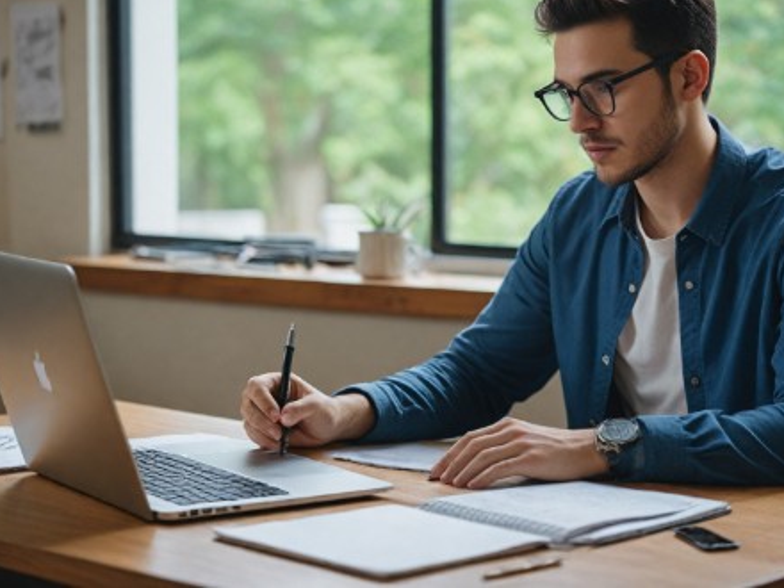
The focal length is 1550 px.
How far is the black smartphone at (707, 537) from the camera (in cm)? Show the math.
Edge pixels: (678, 527), (730, 551)
Real size across the line of sight ≈ 5.8 cm
Size in the image = √((730 - 678)² + (551 - 527)²) = 57 px
Distance = focal length · real size / size in the image = 1550 · 5.8 / 57 = 157.7 cm
